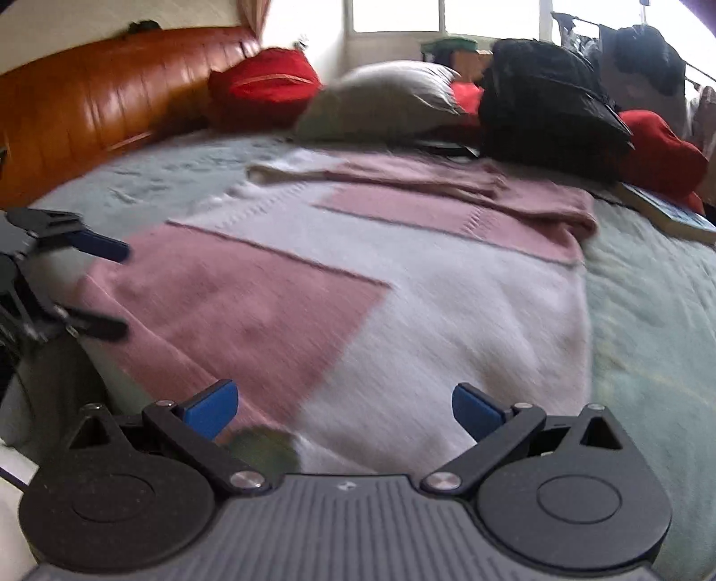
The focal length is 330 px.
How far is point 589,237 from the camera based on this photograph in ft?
0.91

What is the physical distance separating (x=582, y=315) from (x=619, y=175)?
590 millimetres

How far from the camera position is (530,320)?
198 millimetres

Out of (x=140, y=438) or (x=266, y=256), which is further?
(x=266, y=256)

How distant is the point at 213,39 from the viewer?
45.58 inches

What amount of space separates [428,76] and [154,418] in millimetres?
986

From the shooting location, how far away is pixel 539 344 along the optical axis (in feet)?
0.59

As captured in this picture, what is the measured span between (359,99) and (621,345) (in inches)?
30.36

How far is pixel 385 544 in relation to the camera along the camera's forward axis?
4.0cm

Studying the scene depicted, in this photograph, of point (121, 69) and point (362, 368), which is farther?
point (121, 69)

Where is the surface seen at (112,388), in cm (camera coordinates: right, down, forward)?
(-16.4, 5.7, 18.7)

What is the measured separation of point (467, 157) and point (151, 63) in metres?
1.35

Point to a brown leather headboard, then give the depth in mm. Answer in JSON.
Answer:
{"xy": [99, 98], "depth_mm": 819}

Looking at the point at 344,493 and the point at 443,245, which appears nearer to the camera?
the point at 344,493

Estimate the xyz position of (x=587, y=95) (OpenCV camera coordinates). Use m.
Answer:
(0.494, -0.432, 0.440)

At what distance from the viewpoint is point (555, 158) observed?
20.96 inches

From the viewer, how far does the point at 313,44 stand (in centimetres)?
185.3

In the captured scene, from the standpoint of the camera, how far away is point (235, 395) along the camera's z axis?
13.2cm
